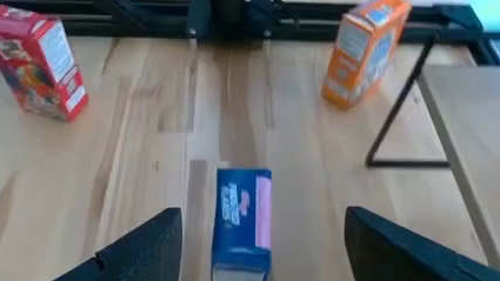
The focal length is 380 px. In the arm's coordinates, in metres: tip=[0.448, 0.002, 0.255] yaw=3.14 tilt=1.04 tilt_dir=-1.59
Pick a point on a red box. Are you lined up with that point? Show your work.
Red box: at (21, 34)
Spot straight below the gripper: below the image
Offset right in the image ~ -0.215 m
Offset up in the image ~ 0.277 m
Image right, in the arm's axes = (cos(yaw), sin(yaw)) = (cos(3.14), sin(3.14)) = (-1.000, 0.002)
Image up, in the arm's axes = (-sin(yaw), cos(yaw)) = (-0.002, -1.000)
Move = offset right * image right + offset up * image up = -0.215 * (-1.000, 0.002) + 0.277 * (-0.002, -1.000) = (0.214, -0.277) m
Goal = tip + move = (0.448, 0.002) + (0.214, -0.277) = (0.662, -0.275) m
Distance to move = sqrt(0.214**2 + (-0.277)**2) = 0.350 m
Lined up (within 0.02 m)? 0.350 >= 0.02, so no
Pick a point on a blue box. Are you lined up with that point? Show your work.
Blue box: at (241, 243)
Spot straight below the gripper: below the image
Offset right in the image ~ 0.000 m
Offset up in the image ~ 0.059 m
Image right, in the arm's axes = (cos(yaw), sin(yaw)) = (cos(3.14), sin(3.14)) = (-1.000, 0.002)
Image up, in the arm's axes = (-sin(yaw), cos(yaw)) = (-0.002, -1.000)
Move = offset right * image right + offset up * image up = 0.000 * (-1.000, 0.002) + 0.059 * (-0.002, -1.000) = (0.000, -0.059) m
Goal = tip + move = (0.448, 0.002) + (0.000, -0.059) = (0.448, -0.057) m
Distance to move = sqrt(0.000**2 + (-0.059)**2) = 0.059 m
Lined up (within 0.02 m)? 0.059 >= 0.02, so no
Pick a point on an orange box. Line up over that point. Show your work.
Orange box: at (372, 25)
Spot straight below the gripper: below the image
Offset right in the image ~ 0.141 m
Offset up in the image ~ 0.305 m
Image right, in the arm's axes = (cos(yaw), sin(yaw)) = (cos(3.14), sin(3.14)) = (-1.000, 0.002)
Image up, in the arm's axes = (-sin(yaw), cos(yaw)) = (-0.002, -1.000)
Move = offset right * image right + offset up * image up = 0.141 * (-1.000, 0.002) + 0.305 * (-0.002, -1.000) = (-0.142, -0.305) m
Goal = tip + move = (0.448, 0.002) + (-0.142, -0.305) = (0.306, -0.303) m
Distance to move = sqrt((-0.142)**2 + (-0.305)**2) = 0.336 m
Lined up already (within 0.02 m)? 0.336 >= 0.02, so no
